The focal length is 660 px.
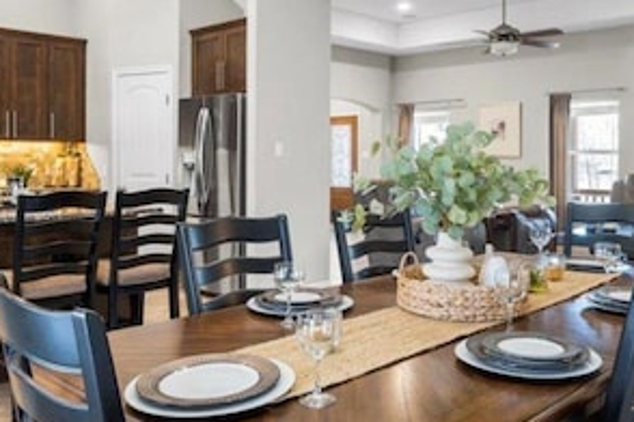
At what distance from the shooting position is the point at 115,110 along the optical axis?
6.67m

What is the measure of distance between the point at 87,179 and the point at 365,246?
16.0 feet

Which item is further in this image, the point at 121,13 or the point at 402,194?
the point at 121,13

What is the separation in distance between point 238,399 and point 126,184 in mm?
5746

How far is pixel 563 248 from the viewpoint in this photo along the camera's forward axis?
10.1ft

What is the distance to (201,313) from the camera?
2.13 metres

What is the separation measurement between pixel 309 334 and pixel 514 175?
92cm

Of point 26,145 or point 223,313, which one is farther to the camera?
point 26,145

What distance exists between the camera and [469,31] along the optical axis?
8.73 metres

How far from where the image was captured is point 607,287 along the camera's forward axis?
2.22m

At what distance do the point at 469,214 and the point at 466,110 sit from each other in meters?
8.16

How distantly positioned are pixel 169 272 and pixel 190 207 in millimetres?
2250

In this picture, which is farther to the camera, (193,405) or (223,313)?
(223,313)

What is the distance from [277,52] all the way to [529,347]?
4117 millimetres

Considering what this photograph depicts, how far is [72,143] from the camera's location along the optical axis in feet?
22.7

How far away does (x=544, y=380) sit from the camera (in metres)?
1.39

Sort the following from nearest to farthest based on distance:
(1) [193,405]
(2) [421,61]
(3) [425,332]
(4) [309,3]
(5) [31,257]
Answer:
(1) [193,405] < (3) [425,332] < (5) [31,257] < (4) [309,3] < (2) [421,61]

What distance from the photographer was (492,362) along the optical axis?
148 centimetres

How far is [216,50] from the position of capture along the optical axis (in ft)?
19.8

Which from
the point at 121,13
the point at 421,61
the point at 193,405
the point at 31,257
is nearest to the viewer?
the point at 193,405

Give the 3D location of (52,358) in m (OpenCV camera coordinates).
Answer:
(-0.41, 0.23, 1.07)

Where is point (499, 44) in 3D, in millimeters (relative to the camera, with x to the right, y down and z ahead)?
(1655, -1519, 5762)

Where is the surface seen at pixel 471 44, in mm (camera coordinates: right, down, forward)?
(2202, -2387, 9070)
